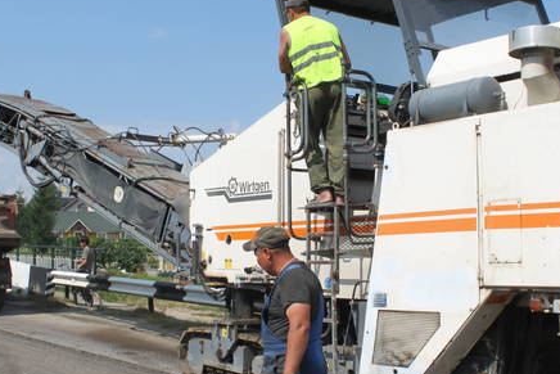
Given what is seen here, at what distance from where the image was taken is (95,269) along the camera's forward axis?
1655 centimetres

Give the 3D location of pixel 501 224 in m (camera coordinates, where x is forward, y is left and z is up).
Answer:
(4.96, -1.39, -0.24)

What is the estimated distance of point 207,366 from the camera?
785 centimetres

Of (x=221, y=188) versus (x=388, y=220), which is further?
(x=221, y=188)

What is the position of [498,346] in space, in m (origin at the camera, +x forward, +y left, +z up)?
(5.21, -1.45, -1.06)

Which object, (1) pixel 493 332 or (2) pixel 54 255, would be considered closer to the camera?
(1) pixel 493 332

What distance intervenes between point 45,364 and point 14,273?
1008cm

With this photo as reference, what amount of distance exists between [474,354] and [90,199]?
24.8 ft

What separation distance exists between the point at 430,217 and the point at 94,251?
11.6 m

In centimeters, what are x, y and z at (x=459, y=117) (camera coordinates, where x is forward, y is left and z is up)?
(545, -123, 47)

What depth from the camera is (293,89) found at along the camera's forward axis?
6.50 metres

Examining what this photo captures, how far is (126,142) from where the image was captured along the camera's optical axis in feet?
37.7

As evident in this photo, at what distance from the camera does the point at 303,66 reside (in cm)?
630

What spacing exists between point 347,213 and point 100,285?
894 cm

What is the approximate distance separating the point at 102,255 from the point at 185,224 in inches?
1090

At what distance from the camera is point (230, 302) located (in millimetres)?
8107

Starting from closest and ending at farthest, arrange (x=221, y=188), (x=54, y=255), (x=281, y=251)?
1. (x=281, y=251)
2. (x=221, y=188)
3. (x=54, y=255)

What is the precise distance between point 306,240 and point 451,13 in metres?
2.30

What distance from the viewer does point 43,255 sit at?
21.4 meters

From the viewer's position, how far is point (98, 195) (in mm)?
11475

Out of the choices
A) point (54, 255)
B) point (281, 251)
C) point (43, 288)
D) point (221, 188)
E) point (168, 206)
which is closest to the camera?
point (281, 251)

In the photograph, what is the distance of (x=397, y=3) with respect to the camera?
21.3 feet

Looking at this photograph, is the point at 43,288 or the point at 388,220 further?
the point at 43,288
